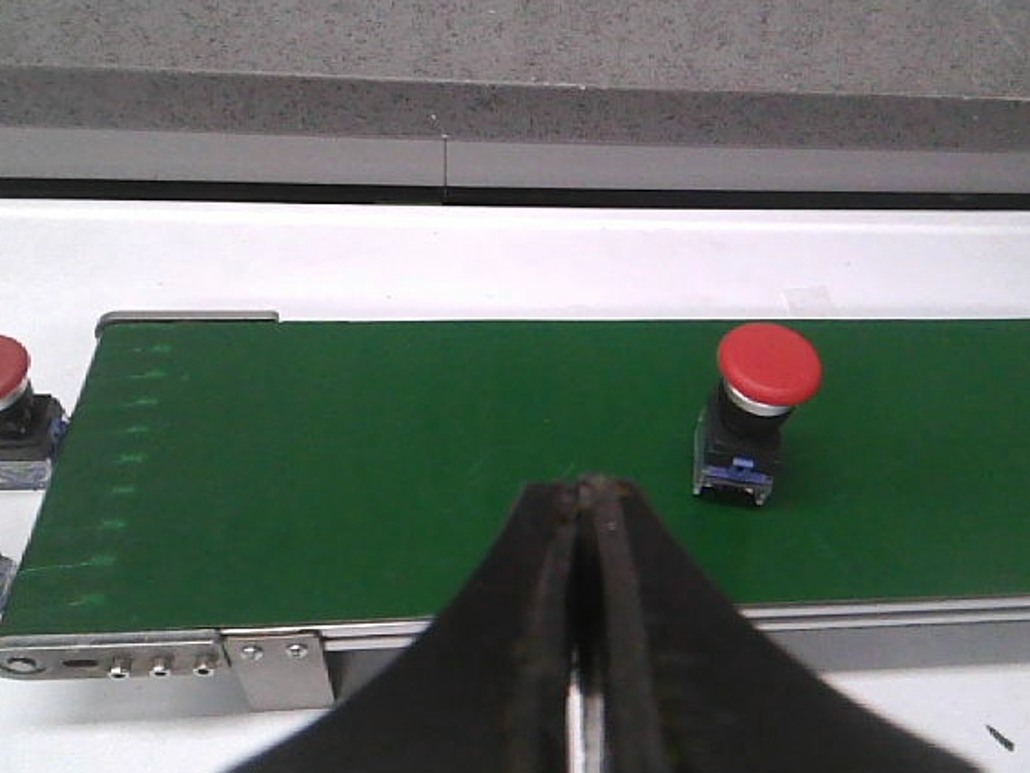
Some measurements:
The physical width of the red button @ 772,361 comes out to 0.038 m.
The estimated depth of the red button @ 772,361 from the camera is 0.340 m.
